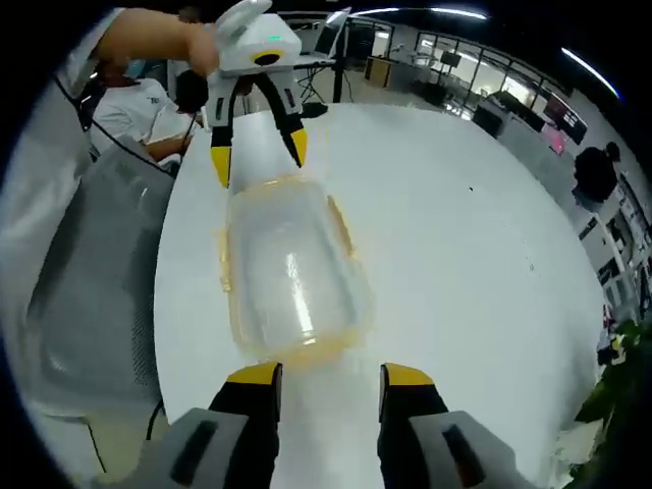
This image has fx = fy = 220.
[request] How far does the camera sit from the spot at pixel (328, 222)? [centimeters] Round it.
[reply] Estimated at 29 centimeters.
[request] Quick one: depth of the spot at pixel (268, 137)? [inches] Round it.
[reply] That's 17 inches.
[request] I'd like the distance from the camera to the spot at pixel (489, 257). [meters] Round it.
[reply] It's roughly 0.28 meters from the lens.
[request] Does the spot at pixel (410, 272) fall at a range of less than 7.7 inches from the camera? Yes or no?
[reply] no
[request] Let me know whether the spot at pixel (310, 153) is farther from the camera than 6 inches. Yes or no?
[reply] yes
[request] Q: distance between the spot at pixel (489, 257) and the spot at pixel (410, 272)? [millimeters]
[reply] Roughly 162 millimeters in a straight line.
